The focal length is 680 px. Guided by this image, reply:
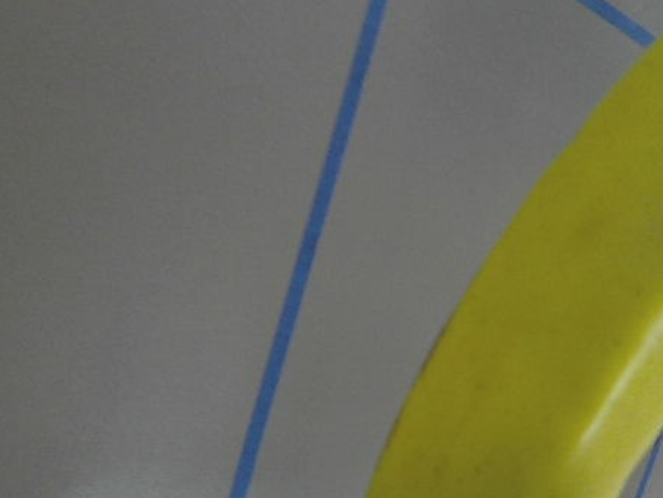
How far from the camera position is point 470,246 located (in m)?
0.420

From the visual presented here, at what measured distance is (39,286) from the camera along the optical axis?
304mm

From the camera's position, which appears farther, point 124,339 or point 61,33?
point 124,339

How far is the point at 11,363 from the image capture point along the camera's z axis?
0.305 m

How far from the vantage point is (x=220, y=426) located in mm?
361

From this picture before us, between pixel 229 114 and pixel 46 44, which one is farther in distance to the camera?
pixel 229 114

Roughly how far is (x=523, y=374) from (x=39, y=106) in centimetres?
25.6

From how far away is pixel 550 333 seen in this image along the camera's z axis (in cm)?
9.2

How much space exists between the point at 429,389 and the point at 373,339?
11.76 inches

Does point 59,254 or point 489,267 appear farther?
point 59,254

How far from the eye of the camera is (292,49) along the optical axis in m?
0.337

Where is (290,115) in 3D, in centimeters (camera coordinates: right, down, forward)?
(-2.0, -6.6, 34.4)

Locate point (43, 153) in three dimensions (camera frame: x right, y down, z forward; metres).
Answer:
(-0.118, -0.039, 0.294)

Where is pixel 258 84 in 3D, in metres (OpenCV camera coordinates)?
(-0.034, -0.078, 0.333)

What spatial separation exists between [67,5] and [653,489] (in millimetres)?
591

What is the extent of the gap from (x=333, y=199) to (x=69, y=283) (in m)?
0.135

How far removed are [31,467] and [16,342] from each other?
0.061m

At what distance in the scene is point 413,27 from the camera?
368 mm

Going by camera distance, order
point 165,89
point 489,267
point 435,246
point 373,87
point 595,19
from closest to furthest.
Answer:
point 489,267
point 165,89
point 373,87
point 435,246
point 595,19

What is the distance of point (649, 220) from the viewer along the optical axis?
0.090 meters

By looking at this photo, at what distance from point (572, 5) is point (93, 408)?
1.172 feet

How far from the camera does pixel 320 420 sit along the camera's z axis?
15.41 inches

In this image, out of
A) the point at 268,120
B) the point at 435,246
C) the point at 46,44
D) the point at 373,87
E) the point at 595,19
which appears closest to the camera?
the point at 46,44
